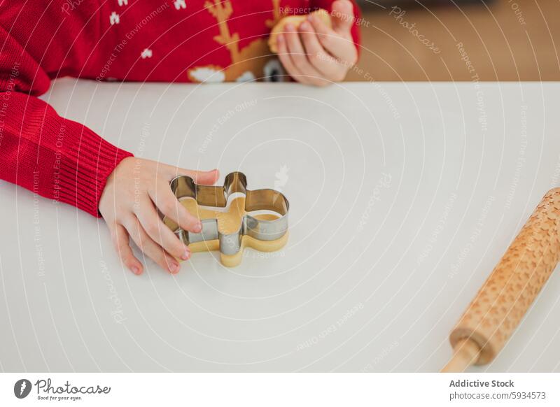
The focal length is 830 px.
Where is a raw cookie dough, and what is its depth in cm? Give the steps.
Position in the image: (229, 227)
Edges: (180, 202), (281, 247)
Size in pixels = √((281 − 180)² + (247 − 202)²) = 111 px
Physical size ≈ 8.6 cm
Distance = focal length × physical size / size in pixels = 830 × 8.6 / 111 = 64.3 cm
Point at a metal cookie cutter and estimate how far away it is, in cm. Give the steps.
Position in the image: (220, 201)
Edges: (164, 217), (286, 218)
Size in pixels = √((286 − 164)² + (218 − 217)²) = 122 px
Physical size ≈ 9.6 cm
Distance = focal length × physical size / size in pixels = 830 × 9.6 / 122 = 65.3 cm
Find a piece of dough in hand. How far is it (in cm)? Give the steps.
Position in the image: (296, 24)
Edges: (268, 38), (327, 12)
Size in pixels = √((327 − 268)² + (38 − 12)²) = 64 px
Physical size ≈ 6.5 cm
Distance = focal length × physical size / size in pixels = 830 × 6.5 / 64 = 84.3 cm
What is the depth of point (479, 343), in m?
0.56
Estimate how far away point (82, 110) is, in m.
0.76
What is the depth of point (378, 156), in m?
0.72
